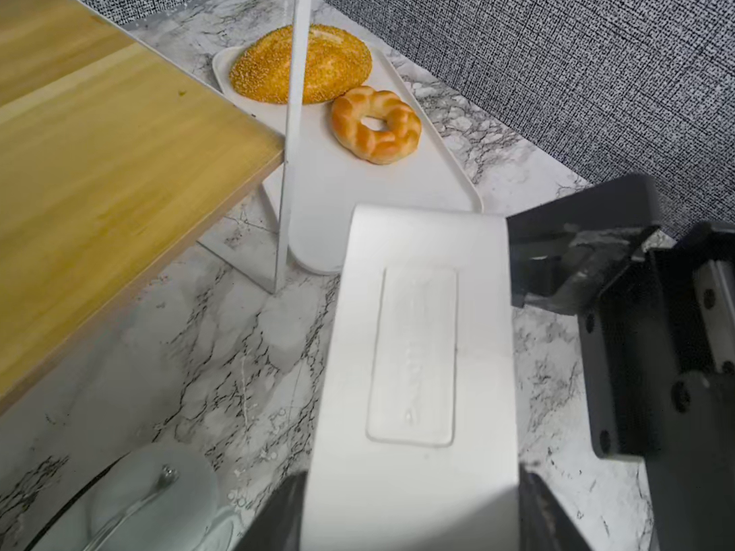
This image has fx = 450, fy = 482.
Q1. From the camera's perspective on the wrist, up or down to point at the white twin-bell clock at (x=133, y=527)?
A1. Down

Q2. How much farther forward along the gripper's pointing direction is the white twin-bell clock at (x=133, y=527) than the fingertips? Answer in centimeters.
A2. 4.9 cm

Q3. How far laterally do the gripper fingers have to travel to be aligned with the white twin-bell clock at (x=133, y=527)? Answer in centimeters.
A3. Left 10.8 cm

